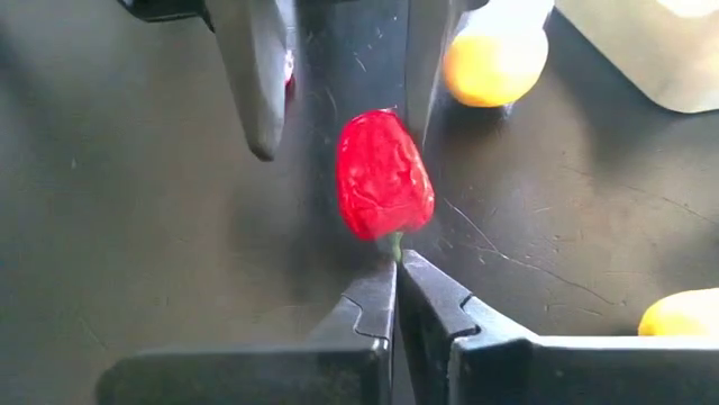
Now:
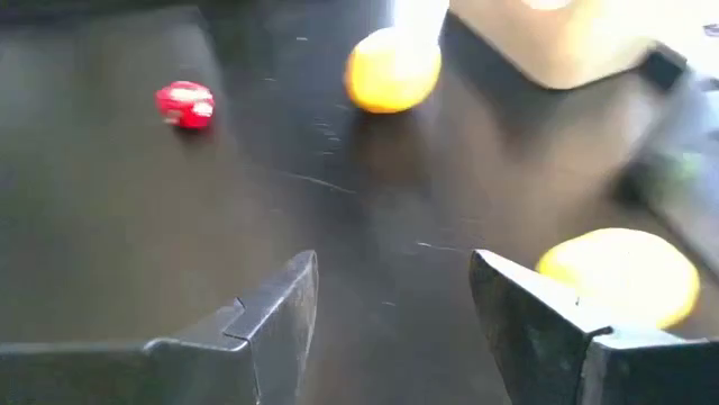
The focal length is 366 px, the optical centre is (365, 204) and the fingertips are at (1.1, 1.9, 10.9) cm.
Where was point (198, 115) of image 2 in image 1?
[281, 75]
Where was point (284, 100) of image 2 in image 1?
[369, 78]
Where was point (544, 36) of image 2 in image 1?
[672, 47]
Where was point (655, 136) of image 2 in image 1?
out of view
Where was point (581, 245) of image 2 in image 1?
[702, 298]
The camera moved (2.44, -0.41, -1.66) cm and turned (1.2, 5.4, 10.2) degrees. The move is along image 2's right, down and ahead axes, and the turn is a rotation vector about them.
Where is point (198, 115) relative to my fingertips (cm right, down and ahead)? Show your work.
Match in image 1: (281, 75)
Lens distortion: small
With the camera's turn undone = (281, 75) rotated by (-1.2, -5.4, -10.2) degrees = (223, 100)
Parallax in x = 223 - 198 = 25 px
Pixels from centre = 223 - 365 = -142 px
Depth = (focal length * move right - pixels from centre * move ahead) / parallax = (366 * 2.44 - (-142) * (-1.66)) / 25 = (893.04 - 235.72) / 25 = 657.32 / 25 = 26.3 cm
Right of the camera = (x - centre x) * depth / focal length = (198 - 365) * 26.3 / 366 = -12.0 cm
Down from the camera = (y - centre y) * depth / focal length = (115 - 204) * 26.3 / 366 = -6.4 cm
From the fingertips = (right, down, depth) - fingertips = (-12.0, -6.4, 26.3) - (1.1, 1.9, 10.9) = (-13.1, -8.3, 15.4) cm
Between the fingers? no
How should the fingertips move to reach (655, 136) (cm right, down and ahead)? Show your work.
Match in image 1: out of view, so can't triangulate
Depth by eye: about 23.7 cm
Right of the camera: about 19.0 cm
Down from the camera: about -4.4 cm
From the fingertips = (right, down, depth) - fingertips = (19.0, -4.4, 23.7) - (1.1, 1.9, 10.9) = (17.9, -6.3, 12.8) cm
Between the fingers? no
